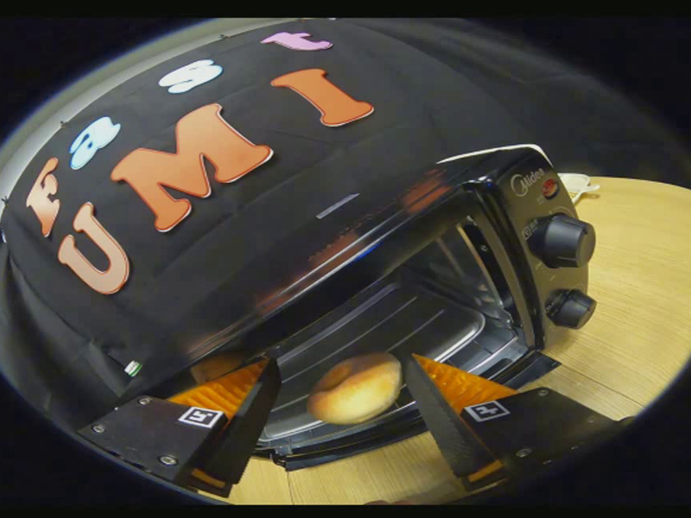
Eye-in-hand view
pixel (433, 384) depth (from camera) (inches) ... 4
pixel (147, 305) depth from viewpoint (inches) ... 23
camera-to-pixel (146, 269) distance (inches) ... 22
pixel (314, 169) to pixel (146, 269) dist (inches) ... 21
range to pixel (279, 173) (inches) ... 23
